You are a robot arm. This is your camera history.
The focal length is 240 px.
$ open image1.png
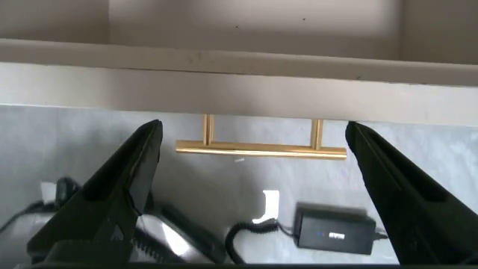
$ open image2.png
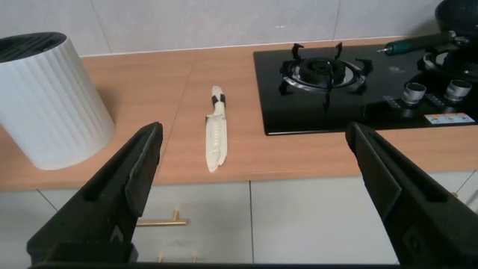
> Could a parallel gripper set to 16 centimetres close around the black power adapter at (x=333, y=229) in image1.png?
Yep.
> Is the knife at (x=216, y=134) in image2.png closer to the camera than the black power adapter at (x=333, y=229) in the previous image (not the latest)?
Yep.
